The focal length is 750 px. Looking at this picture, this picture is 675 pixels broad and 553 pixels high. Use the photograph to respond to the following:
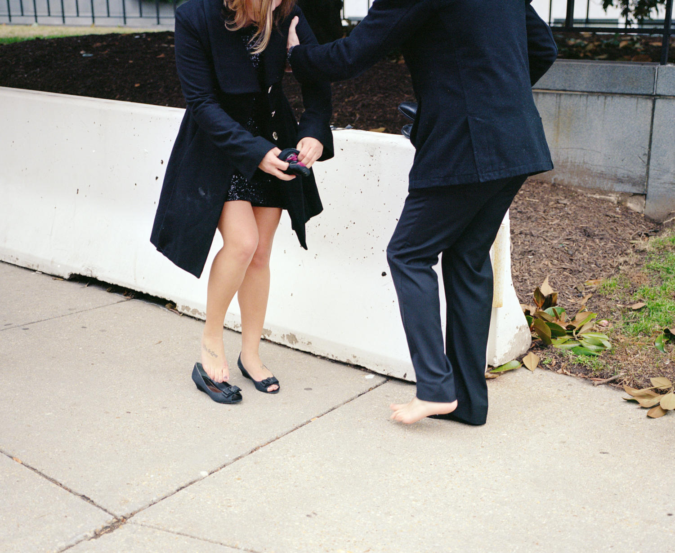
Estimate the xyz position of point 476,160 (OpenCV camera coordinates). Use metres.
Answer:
(0.51, -0.43, 2.75)

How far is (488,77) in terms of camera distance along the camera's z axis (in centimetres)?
272

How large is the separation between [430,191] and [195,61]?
1.07 metres

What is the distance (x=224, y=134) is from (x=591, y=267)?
115 inches

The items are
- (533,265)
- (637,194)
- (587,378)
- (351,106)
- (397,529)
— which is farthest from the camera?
(351,106)

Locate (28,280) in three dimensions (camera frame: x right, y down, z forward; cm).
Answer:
(-210, 2, 506)

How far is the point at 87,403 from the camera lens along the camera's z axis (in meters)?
3.33

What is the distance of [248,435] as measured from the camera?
121 inches

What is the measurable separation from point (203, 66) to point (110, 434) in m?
1.54

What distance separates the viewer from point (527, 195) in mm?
5832

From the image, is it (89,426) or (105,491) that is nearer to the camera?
(105,491)

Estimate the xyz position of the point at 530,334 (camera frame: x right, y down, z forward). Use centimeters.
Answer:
(102, 31, 393)

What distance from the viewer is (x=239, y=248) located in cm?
318

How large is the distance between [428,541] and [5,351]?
256cm

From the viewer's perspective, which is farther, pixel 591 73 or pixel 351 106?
pixel 351 106

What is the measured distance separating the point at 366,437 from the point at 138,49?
7743 mm

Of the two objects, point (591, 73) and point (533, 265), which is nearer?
point (533, 265)

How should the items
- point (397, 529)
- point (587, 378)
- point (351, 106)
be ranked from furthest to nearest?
point (351, 106) → point (587, 378) → point (397, 529)

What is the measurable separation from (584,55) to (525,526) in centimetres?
563

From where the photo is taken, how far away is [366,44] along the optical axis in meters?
2.74

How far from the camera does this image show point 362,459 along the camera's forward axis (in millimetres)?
2912

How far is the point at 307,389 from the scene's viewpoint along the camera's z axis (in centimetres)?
355

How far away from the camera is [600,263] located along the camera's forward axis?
495 cm
